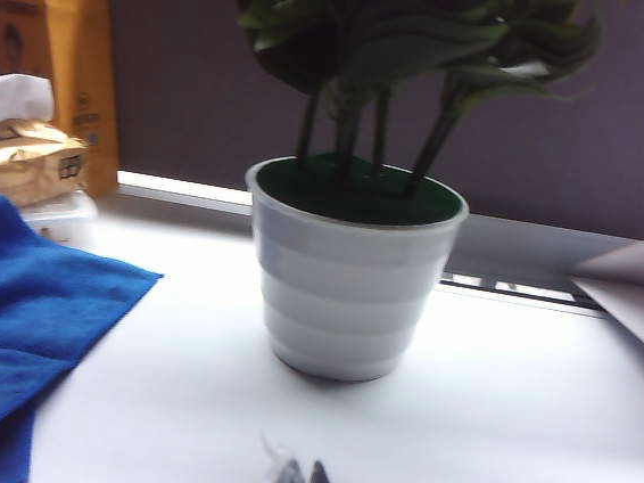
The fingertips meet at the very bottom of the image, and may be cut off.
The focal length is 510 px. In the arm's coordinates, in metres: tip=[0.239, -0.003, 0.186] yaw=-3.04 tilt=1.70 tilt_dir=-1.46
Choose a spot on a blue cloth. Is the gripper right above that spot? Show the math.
Blue cloth: at (38, 332)
Where the gripper would land: below the image
Gap right in the image ≈ -0.208 m
Gap up in the image ≈ 0.257 m
Image right, in the arm's axes = (cos(yaw), sin(yaw)) = (cos(-3.04), sin(-3.04)) = (-0.995, -0.101)
Image up, in the arm's axes = (-sin(yaw), cos(yaw)) = (0.101, -0.995)
Move = gap right · image right + gap up · image up = -0.208 · (-0.995, -0.101) + 0.257 · (0.101, -0.995) = (0.233, -0.235) m
Target = tip + move = (0.239, -0.003) + (0.233, -0.235) = (0.472, -0.238) m
Length of the move = √(0.233² + (-0.235)²) = 0.331 m
Lined up (within 0.02 m)? 0.331 ≥ 0.02, so no
